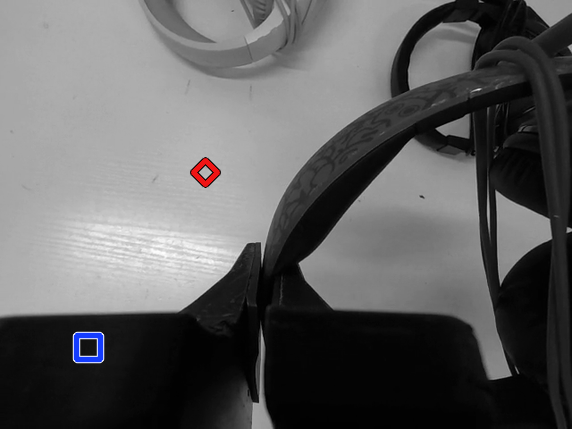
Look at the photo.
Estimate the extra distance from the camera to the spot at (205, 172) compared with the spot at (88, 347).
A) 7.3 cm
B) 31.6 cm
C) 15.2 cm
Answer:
B
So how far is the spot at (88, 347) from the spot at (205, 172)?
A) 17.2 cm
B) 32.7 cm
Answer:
B
